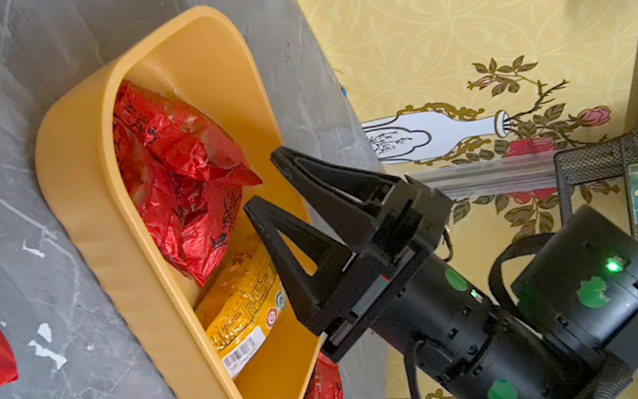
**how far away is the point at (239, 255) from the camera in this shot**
Approx. 38.4 centimeters

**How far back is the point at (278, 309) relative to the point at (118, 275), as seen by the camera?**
Approx. 12.4 centimeters

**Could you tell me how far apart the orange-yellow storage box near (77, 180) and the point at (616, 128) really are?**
Approx. 81.2 centimeters

